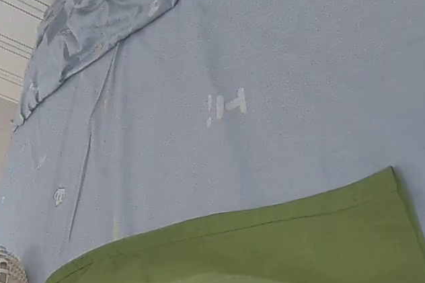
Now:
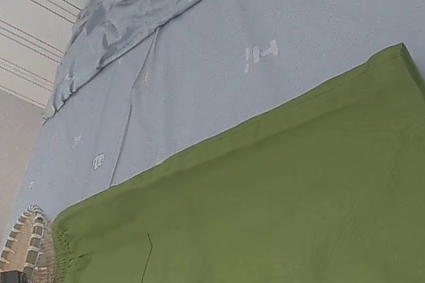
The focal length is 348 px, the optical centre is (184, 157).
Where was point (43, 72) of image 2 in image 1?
[14, 69]
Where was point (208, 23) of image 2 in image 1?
[169, 47]
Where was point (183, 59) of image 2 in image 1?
[141, 90]
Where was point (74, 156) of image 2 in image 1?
[38, 182]
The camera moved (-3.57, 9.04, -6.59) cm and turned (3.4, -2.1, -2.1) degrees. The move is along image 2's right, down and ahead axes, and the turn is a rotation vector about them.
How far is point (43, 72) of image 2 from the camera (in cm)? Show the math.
Match in image 1: (14, 69)
Lens distortion: too large to triangulate
Estimated depth ≈ 207.1 cm
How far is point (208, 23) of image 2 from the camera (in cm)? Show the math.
Match in image 1: (169, 47)
Lens distortion: too large to triangulate
Estimated depth ≈ 51.9 cm
